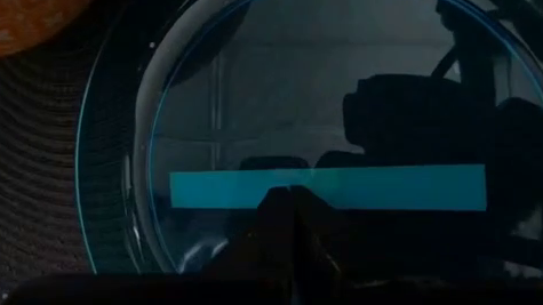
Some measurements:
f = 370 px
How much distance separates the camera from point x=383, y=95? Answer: It's 10.7 cm away.
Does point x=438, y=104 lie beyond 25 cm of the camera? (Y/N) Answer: N
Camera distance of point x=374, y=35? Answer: About 10.7 cm.
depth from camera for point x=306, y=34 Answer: Estimated at 11.2 cm.
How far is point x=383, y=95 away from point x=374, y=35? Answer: Roughly 1.7 cm.
